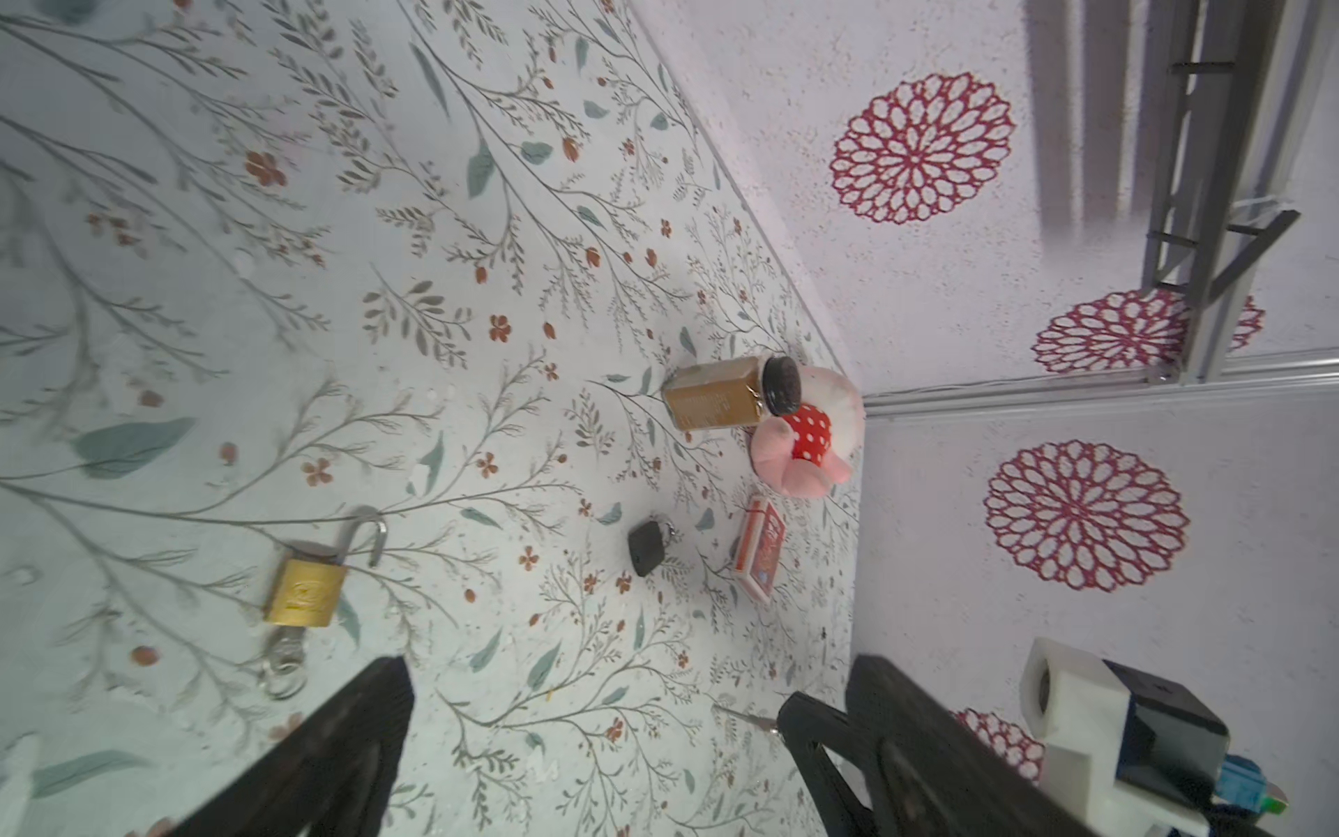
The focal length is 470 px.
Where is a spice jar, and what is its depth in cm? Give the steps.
Pixel: (727, 393)
Edges: (665, 401), (800, 385)
Span in the image = sqrt((800 - 665)^2 + (401 - 385)^2) = 136 px
Real span ≈ 11.0 cm
Distance = focal length * real span / span in the image = 470 * 11.0 / 136 = 38.0 cm
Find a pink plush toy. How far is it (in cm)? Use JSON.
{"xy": [802, 446], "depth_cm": 49.3}
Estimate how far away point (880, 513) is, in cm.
83.3
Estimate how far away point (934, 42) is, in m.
0.427
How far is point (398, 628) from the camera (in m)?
0.236
